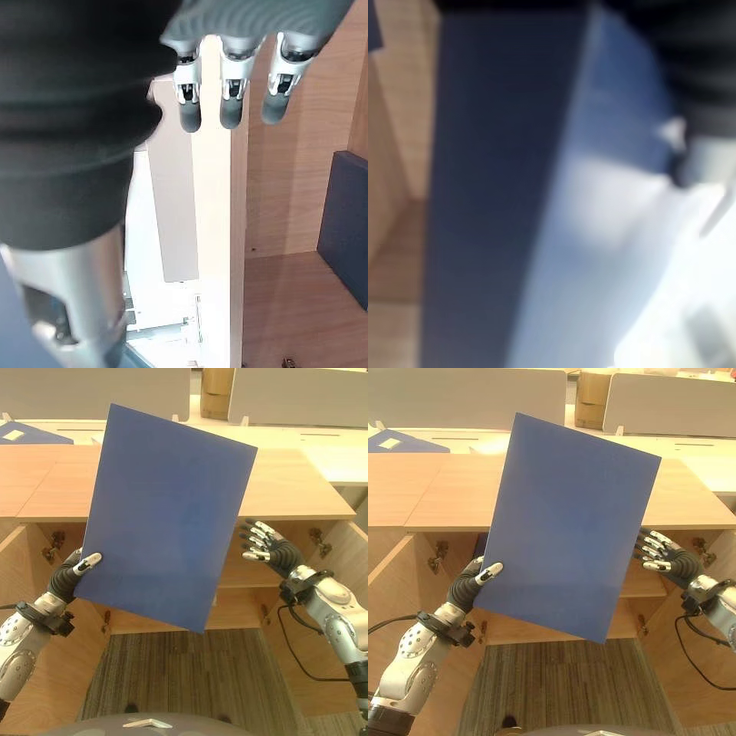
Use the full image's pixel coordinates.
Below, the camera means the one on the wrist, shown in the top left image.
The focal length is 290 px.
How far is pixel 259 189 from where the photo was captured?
529 mm

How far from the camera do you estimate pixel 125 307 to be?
0.09 meters

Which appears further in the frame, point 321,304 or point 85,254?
point 321,304

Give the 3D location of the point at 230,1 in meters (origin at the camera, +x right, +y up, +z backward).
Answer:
(0.011, 0.042, -0.069)

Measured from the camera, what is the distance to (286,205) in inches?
21.67

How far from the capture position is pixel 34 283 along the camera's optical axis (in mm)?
70

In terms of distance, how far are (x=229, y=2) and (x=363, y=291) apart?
1.785 feet

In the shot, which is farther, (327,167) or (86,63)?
(327,167)

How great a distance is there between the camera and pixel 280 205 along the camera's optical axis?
0.55m

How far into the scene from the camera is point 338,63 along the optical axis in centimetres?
46.1

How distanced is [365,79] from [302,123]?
107 millimetres

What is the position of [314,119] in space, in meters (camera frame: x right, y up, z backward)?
(0.215, 0.105, -0.490)

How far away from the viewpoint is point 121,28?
5.1 cm

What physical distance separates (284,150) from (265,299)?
26.4 cm

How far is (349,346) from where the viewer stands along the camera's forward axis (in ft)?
1.40

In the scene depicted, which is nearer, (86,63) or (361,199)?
(86,63)

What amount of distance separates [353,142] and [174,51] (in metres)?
0.53

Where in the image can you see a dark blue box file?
(365, 233)
